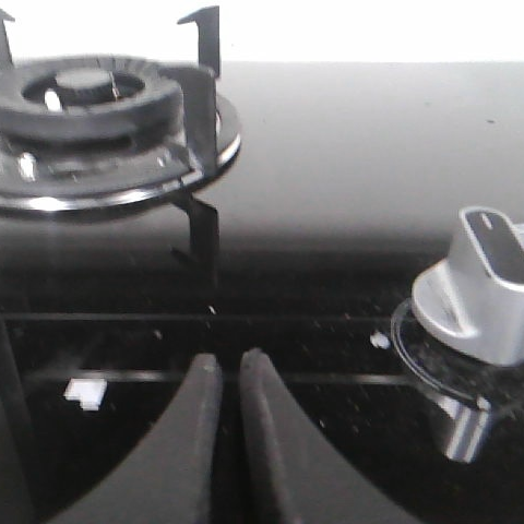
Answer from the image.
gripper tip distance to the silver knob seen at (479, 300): 3.5 inches.
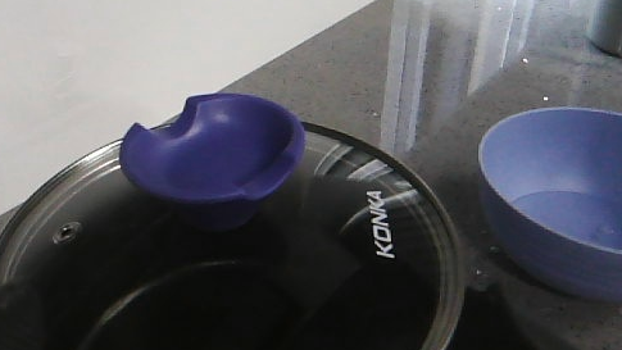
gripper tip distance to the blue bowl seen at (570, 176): 15.9 inches.
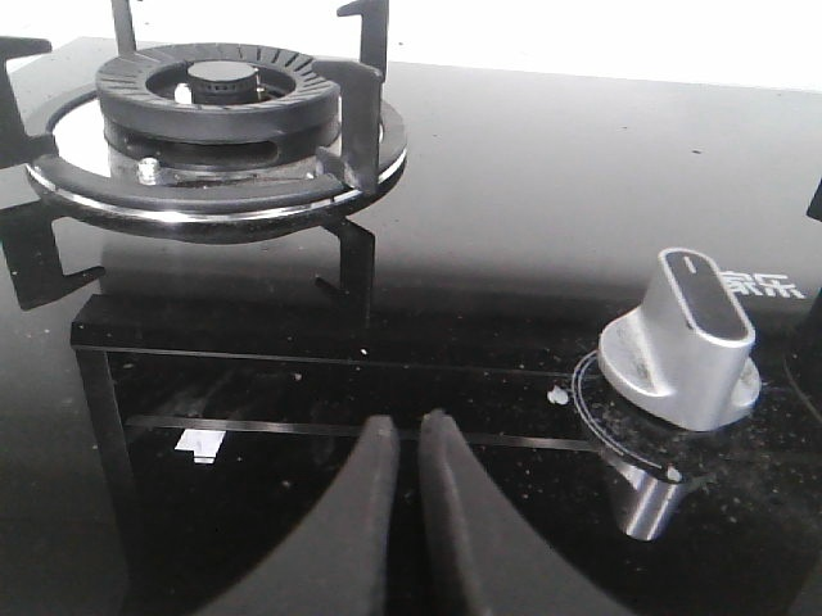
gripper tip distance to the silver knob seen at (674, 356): 3.4 inches.
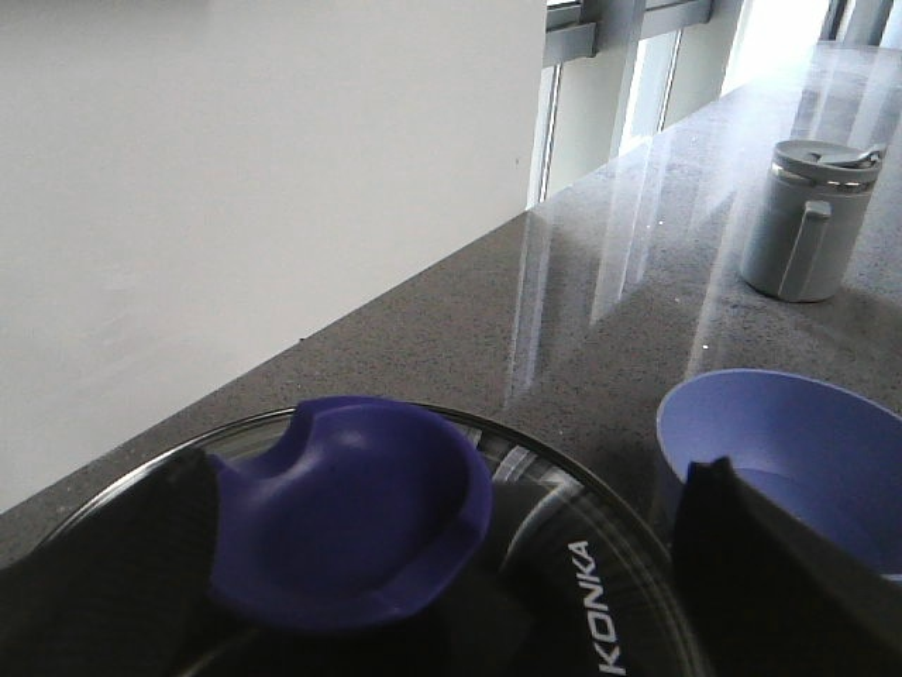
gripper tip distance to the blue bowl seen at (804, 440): 13.9 inches.
